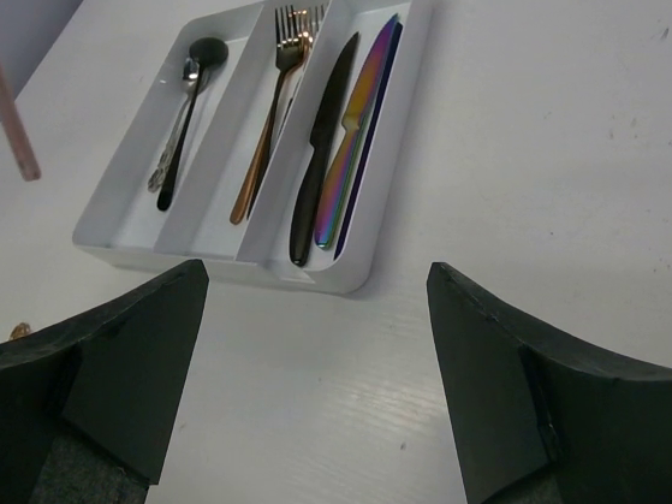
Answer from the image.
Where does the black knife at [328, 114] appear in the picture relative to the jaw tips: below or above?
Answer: above
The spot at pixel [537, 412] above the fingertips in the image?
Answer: no
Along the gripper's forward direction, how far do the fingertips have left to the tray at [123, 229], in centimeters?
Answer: 17.8
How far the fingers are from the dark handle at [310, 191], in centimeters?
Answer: 18.9
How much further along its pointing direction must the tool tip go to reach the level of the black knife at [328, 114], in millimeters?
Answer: 212
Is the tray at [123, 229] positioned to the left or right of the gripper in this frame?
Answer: left
